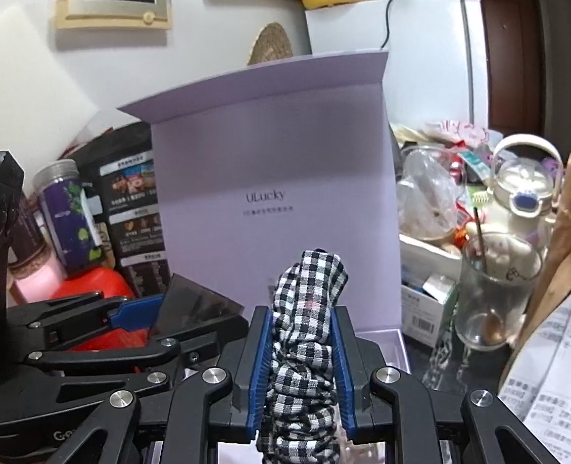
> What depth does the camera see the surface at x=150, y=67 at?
479 millimeters
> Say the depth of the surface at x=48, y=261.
281 millimeters
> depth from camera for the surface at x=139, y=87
468 millimeters
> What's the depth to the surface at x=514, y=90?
2526 millimeters
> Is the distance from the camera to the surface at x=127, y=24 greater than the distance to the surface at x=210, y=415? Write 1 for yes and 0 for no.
1
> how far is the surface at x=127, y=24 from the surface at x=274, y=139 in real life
395 millimeters
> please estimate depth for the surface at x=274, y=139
261 millimeters
